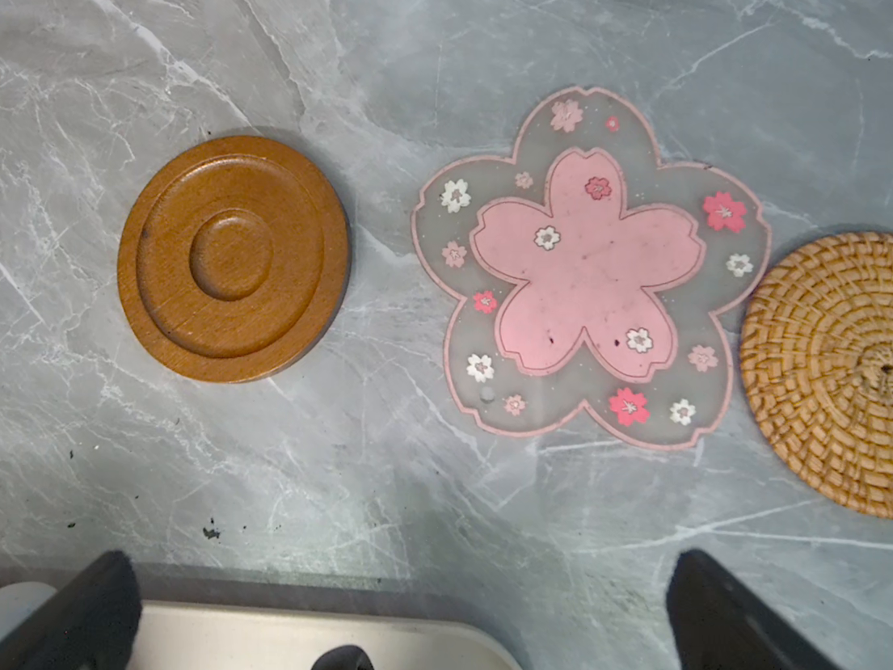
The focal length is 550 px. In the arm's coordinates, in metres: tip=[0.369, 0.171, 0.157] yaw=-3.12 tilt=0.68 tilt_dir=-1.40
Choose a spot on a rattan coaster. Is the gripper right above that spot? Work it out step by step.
Rattan coaster: at (886, 377)
Spot straight below the gripper: (436, 466)
Error right in the image ~ 0.183 m
Error up in the image ~ 0.033 m
Image right, in the arm's axes = (cos(yaw), sin(yaw)) = (cos(-3.12), sin(-3.12)) = (-1.000, -0.022)
Image up, in the arm's axes = (-sin(yaw), cos(yaw)) = (0.022, -1.000)
Move = error right * image right + error up * image up = 0.183 * (-1.000, -0.022) + 0.033 * (0.022, -1.000) = (-0.182, -0.037) m
Goal = tip + move = (0.369, 0.171) + (-0.182, -0.037) = (0.187, 0.134) m
Distance to move = sqrt((-0.182)**2 + (-0.037)**2) = 0.186 m
Lined up (within 0.02 m)? 0.186 >= 0.02, so no
